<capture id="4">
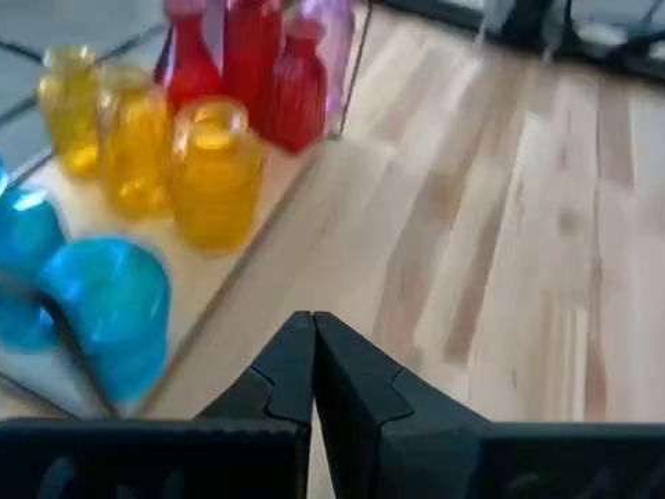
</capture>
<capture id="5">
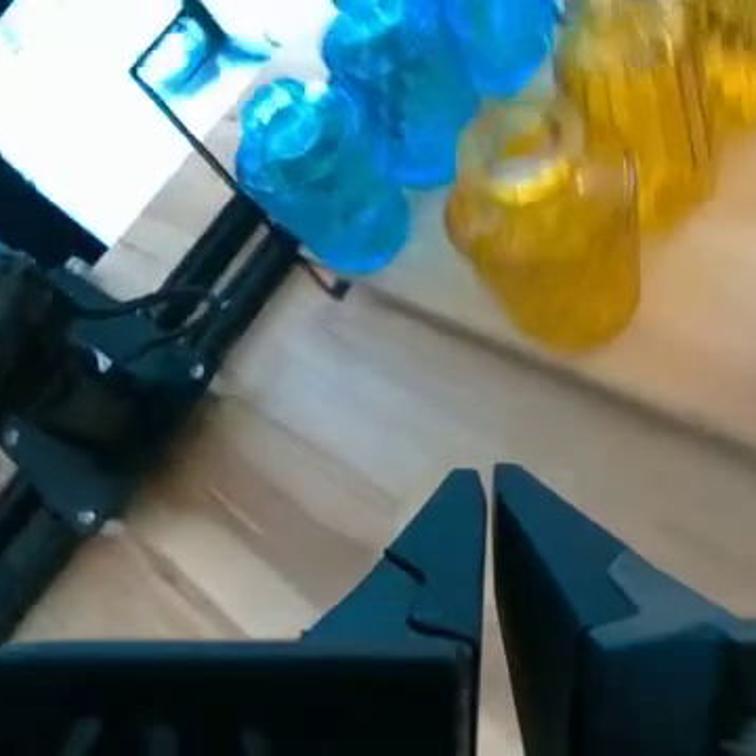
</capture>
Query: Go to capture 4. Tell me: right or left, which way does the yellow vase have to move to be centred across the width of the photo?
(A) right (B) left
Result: A
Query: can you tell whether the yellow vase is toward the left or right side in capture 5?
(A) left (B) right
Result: B
